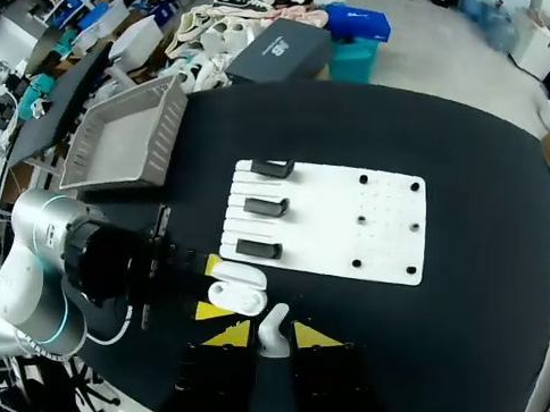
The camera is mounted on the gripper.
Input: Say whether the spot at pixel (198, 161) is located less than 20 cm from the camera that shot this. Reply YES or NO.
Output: NO
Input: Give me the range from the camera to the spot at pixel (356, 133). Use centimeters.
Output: 36.6 cm
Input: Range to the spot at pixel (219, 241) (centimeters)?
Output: 36.6 cm
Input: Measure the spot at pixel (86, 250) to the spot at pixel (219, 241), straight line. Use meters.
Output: 0.231 m
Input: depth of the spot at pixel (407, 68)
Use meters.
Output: 1.267 m
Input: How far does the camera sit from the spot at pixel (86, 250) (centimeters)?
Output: 14.5 cm
